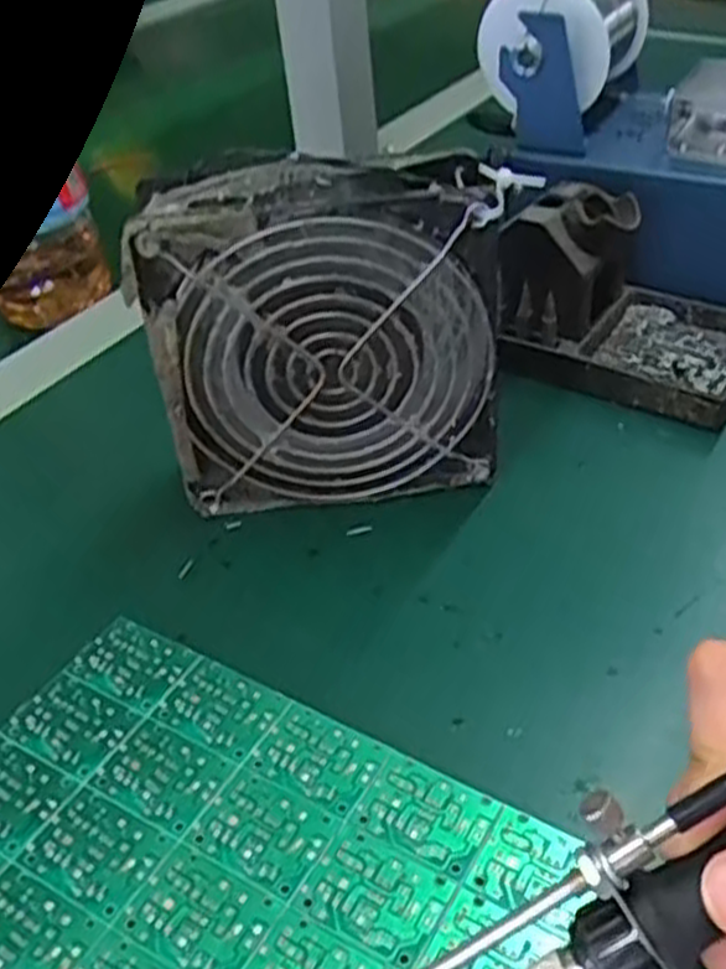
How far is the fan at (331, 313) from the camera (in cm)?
34.5
